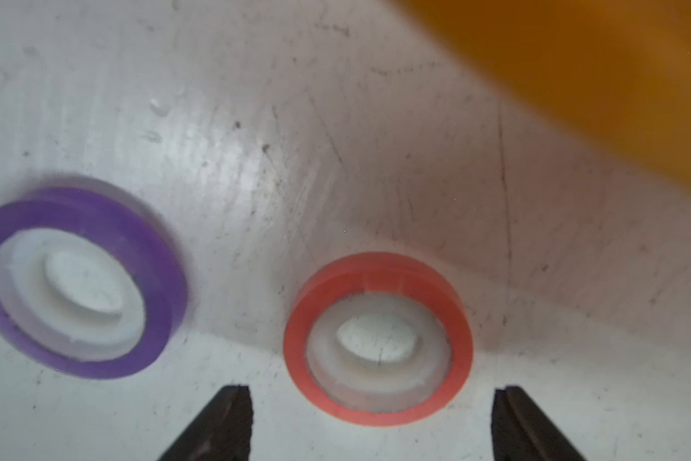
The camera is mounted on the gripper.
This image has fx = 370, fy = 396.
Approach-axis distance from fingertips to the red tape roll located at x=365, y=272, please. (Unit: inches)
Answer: 0.6 in more.
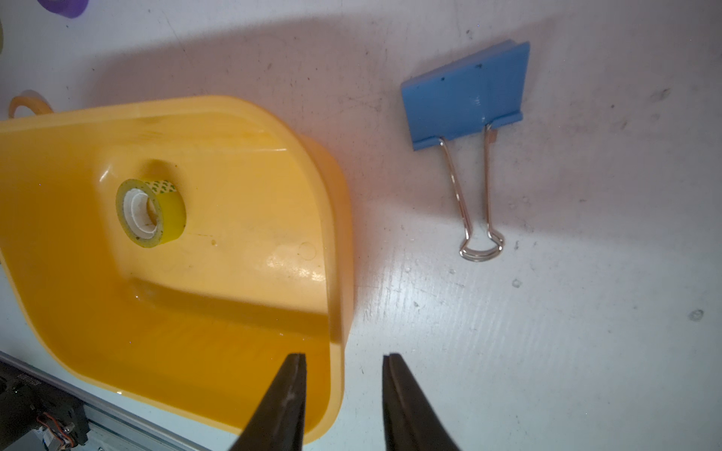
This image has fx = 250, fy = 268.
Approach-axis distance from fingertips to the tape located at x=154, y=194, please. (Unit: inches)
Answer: 4.2 in more.
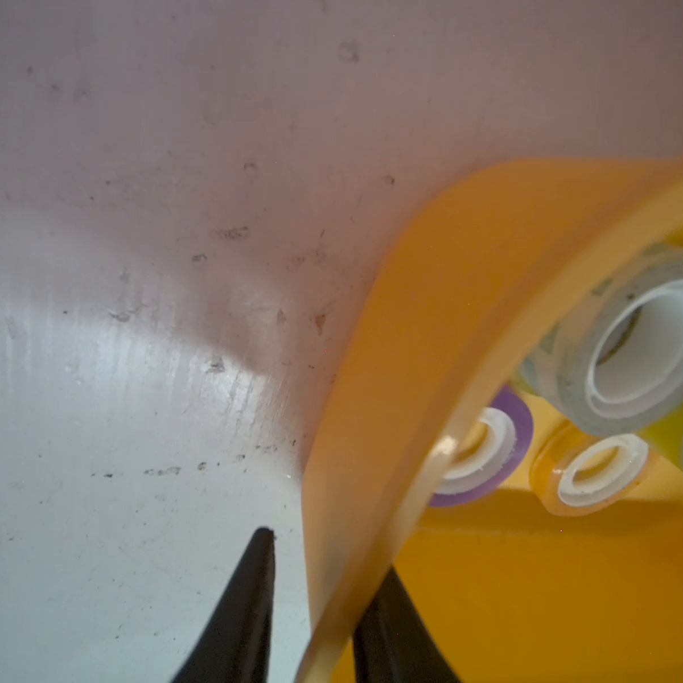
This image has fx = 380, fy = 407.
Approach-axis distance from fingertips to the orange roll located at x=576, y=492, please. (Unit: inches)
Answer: 2.3 in more.
